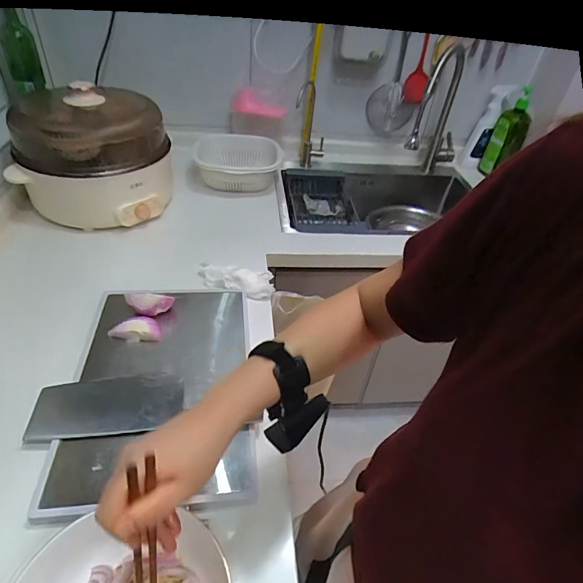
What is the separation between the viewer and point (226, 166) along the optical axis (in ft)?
3.61

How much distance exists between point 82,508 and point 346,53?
45.69 inches

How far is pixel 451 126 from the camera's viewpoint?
1.29 metres

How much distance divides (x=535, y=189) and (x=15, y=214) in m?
1.13

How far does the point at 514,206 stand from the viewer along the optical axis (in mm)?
283

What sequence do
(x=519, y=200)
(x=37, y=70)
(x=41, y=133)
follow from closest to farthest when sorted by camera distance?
(x=519, y=200)
(x=41, y=133)
(x=37, y=70)

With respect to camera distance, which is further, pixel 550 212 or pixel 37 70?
pixel 37 70

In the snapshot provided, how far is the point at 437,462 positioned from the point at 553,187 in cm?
21.0

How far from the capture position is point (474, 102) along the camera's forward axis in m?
1.28

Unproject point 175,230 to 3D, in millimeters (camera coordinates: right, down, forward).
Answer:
(-331, -173, 1150)

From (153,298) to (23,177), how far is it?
1.667ft

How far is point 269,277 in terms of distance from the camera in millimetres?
895

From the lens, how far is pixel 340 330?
418 mm

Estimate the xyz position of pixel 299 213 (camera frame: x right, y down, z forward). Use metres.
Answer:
(0.026, -0.244, 1.265)

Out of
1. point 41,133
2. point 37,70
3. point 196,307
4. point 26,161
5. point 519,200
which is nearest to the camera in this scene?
point 519,200

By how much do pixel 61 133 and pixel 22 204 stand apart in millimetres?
223

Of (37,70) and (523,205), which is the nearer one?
(523,205)

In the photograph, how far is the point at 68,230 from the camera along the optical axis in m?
1.02

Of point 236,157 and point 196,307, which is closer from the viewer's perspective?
point 196,307

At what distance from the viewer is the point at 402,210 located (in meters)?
1.33

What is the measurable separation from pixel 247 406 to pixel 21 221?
0.96 meters

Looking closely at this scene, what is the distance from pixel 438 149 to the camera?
132.2cm

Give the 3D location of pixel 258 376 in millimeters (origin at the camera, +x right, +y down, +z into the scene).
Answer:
(-30, 79, 373)
